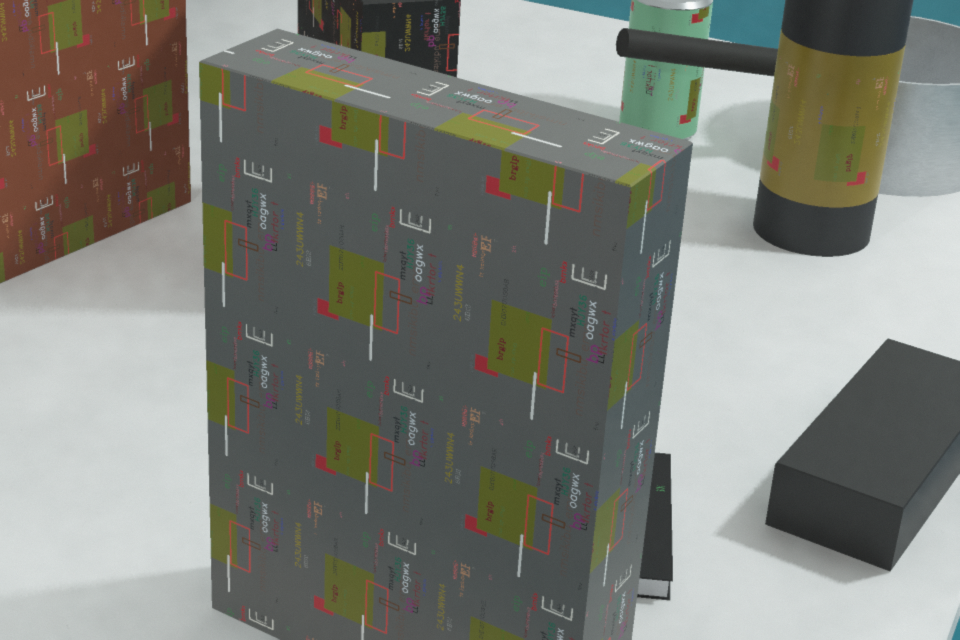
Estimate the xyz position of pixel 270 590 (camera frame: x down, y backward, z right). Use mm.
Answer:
(132, -843, -102)

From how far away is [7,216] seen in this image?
1.15 meters

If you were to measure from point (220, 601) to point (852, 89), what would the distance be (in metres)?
0.60

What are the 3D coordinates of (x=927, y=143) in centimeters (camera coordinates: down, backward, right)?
(-13.8, -135.1, 35.0)

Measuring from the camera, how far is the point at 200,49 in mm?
1577

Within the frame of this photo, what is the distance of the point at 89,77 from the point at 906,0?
0.56 m

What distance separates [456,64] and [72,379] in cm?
30.8

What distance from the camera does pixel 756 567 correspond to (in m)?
0.93

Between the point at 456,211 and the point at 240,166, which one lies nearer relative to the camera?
the point at 456,211

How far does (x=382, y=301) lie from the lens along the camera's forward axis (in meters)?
0.73

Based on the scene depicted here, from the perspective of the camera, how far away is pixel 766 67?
4.442ft

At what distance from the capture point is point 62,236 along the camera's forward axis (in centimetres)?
119.5

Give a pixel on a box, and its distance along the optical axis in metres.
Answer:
[428, 348], 0.728 metres

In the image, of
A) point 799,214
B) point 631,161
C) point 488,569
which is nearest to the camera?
point 631,161

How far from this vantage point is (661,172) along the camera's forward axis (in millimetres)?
665

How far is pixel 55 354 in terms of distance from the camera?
108.5 centimetres

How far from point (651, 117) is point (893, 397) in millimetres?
476

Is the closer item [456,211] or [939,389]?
[456,211]
